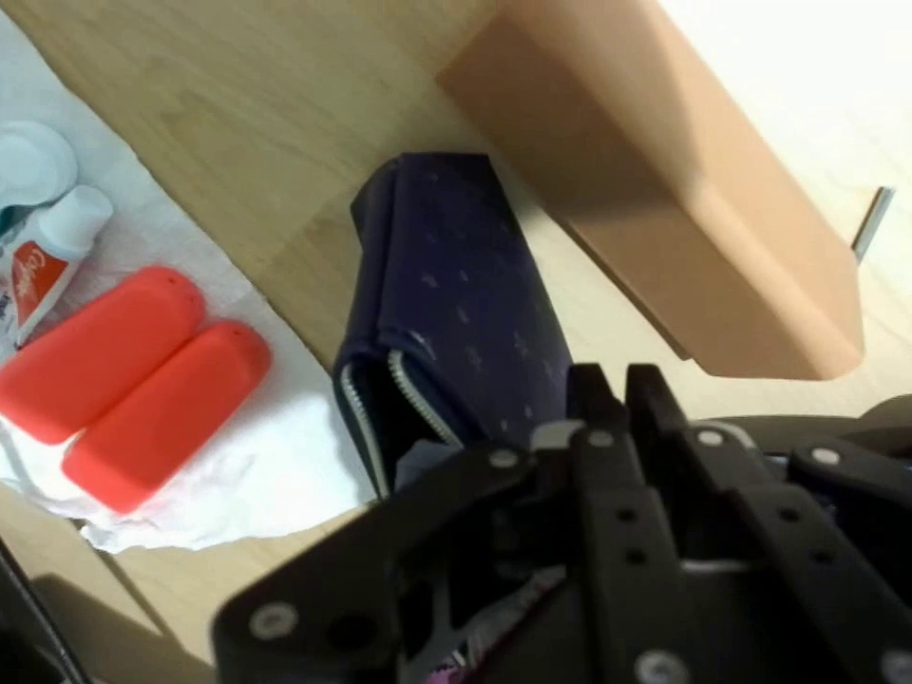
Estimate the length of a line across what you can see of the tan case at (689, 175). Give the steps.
Physical span ≈ 7.2 cm
Edges: (592, 258), (751, 124)
Span in the image = √((751 − 592)² + (258 − 124)²) = 208 px
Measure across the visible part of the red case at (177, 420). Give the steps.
Physical span ≈ 3.8 cm
Edges: (141, 384), (202, 445)
Span in the image = √((202 − 141)² + (445 − 384)²) = 86 px
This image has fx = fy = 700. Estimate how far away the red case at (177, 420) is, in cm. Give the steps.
Distance from the camera = focal length × physical span ÷ span in the image = 700 × 3.8 ÷ 86 = 30.9 cm
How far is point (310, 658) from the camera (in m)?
0.08
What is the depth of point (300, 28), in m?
0.25
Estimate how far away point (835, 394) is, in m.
0.31
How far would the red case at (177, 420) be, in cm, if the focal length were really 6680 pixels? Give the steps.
Distance from the camera = focal length × physical span ÷ span in the image = 6680 × 3.8 ÷ 86 = 295.2 cm
